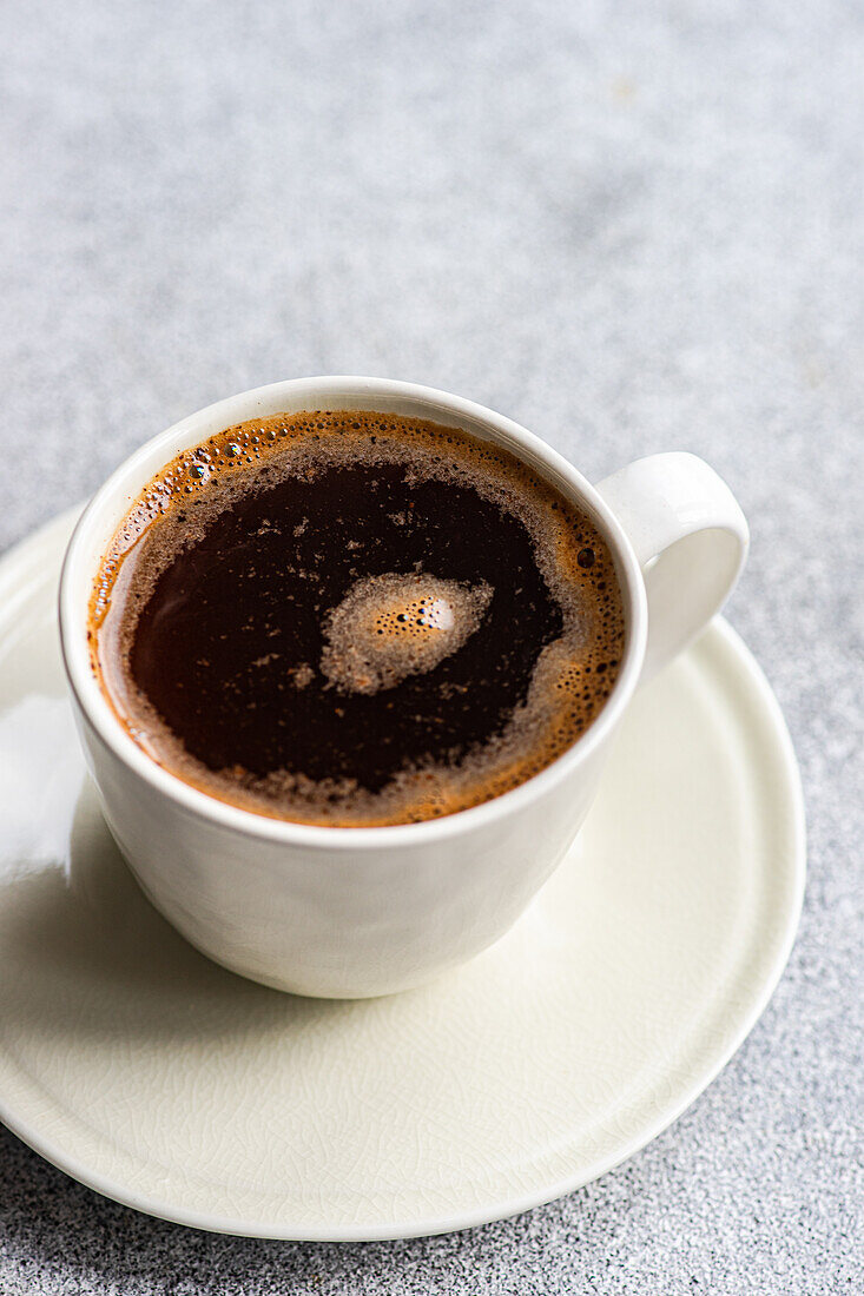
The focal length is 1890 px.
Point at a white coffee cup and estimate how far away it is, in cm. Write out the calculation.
Location: (391, 870)
Opposite edges: (175, 921), (704, 465)
Span in pixels = √((704 - 175)² + (921 - 465)²) = 698 px
Real span ≈ 9.6 cm
Depth = focal length × real span / span in pixels = 1890 × 9.6 / 698 = 26.0 cm
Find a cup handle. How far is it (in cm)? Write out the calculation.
Location: (678, 544)
Opposite edges: (670, 454), (687, 643)
Span in pixels = √((687 - 670)² + (643 - 454)²) = 190 px
Real span ≈ 2.8 cm
Depth = focal length × real span / span in pixels = 1890 × 2.8 / 190 = 27.9 cm
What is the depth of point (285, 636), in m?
0.268
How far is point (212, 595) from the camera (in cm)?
27.2
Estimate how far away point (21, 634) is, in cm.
31.4
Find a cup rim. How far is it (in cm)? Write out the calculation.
Location: (298, 401)
Opposite edges: (60, 587), (646, 613)
Span in pixels = √((646 - 60)² + (613 - 587)²) = 587 px
Real span ≈ 8.2 cm
Depth = focal length × real span / span in pixels = 1890 × 8.2 / 587 = 26.4 cm
